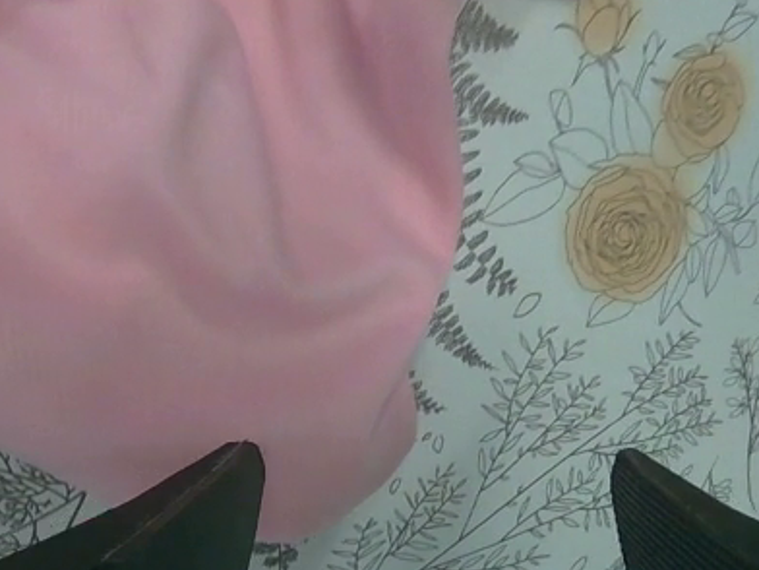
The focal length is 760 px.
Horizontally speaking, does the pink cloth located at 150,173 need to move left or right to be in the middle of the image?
right
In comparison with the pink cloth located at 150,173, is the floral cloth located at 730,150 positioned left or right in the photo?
right
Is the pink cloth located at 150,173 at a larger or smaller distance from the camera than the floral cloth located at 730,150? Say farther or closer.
closer
